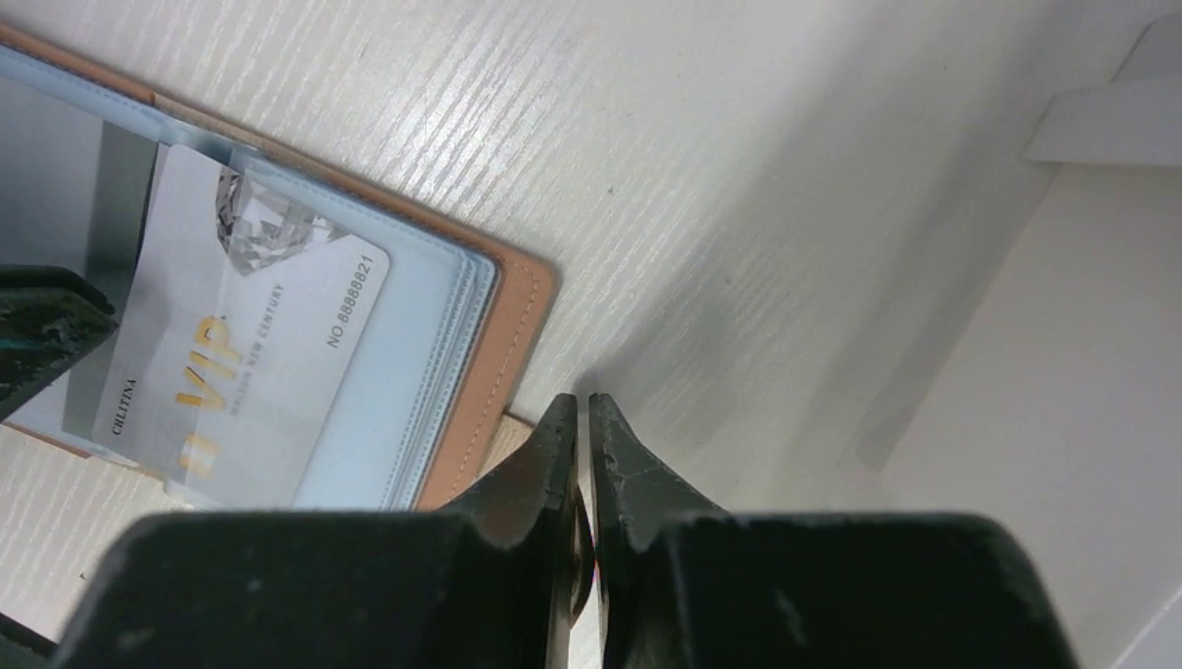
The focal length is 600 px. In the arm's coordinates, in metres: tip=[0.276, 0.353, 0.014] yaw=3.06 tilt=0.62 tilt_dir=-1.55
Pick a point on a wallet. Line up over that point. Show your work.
Wallet: at (462, 303)
Spot straight below the gripper: (582, 399)
Error right in the image ≈ -0.029 m
Error up in the image ≈ 0.026 m
Image right, in the arm's axes = (cos(yaw), sin(yaw)) = (cos(3.06), sin(3.06)) = (-0.997, 0.082)
Image up, in the arm's axes = (-sin(yaw), cos(yaw)) = (-0.082, -0.997)
Move = error right × image right + error up × image up = -0.029 × (-0.997, 0.082) + 0.026 × (-0.082, -0.997) = (0.027, -0.028) m
Target = tip + move = (0.276, 0.353) + (0.027, -0.028) = (0.303, 0.325) m
Length of the move = √(0.027² + (-0.028)²) = 0.039 m
Already lined up (within 0.02 m)? 0.039 ≥ 0.02, so no
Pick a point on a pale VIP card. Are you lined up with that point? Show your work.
Pale VIP card: at (257, 286)
Spot straight below the gripper: (582, 399)
Error right in the image ≈ -0.078 m
Error up in the image ≈ 0.030 m
Image right, in the arm's axes = (cos(yaw), sin(yaw)) = (cos(3.06), sin(3.06)) = (-0.997, 0.082)
Image up, in the arm's axes = (-sin(yaw), cos(yaw)) = (-0.082, -0.997)
Move = error right × image right + error up × image up = -0.078 × (-0.997, 0.082) + 0.030 × (-0.082, -0.997) = (0.075, -0.036) m
Target = tip + move = (0.276, 0.353) + (0.075, -0.036) = (0.351, 0.317) m
Length of the move = √(0.075² + (-0.036)²) = 0.083 m
Lined up (within 0.02 m)? 0.083 ≥ 0.02, so no
